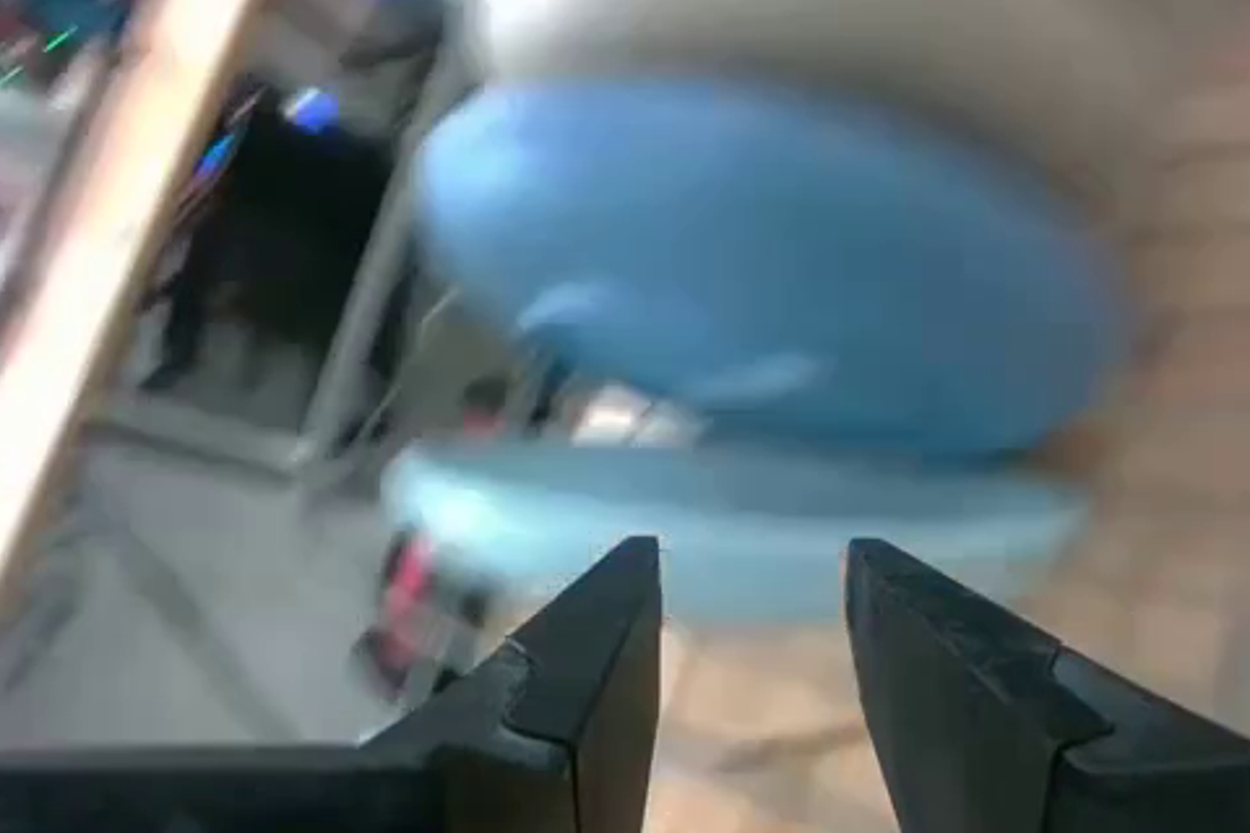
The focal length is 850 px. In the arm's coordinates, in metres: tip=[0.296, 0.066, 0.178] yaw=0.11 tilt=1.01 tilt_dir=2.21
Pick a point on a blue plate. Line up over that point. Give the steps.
Blue plate: pixel (772, 259)
Going straight down, the gripper lands at: (1129, 721)
Offset right in the image ≈ -0.009 m
Offset up in the image ≈ 0.070 m
Image right, in the arm's axes = (cos(yaw), sin(yaw)) = (cos(0.11), sin(0.11)) = (0.994, 0.110)
Image up, in the arm's axes = (-sin(yaw), cos(yaw)) = (-0.110, 0.994)
Move = offset right × image right + offset up × image up = -0.009 × (0.994, 0.110) + 0.070 × (-0.110, 0.994) = (-0.017, 0.069) m
Goal = tip + move = (0.296, 0.066) + (-0.017, 0.069) = (0.279, 0.135) m
Length of the move = √((-0.017)² + 0.069²) = 0.071 m
Lined up before the move (within 0.02 m)? 0.071 ≥ 0.02, so no
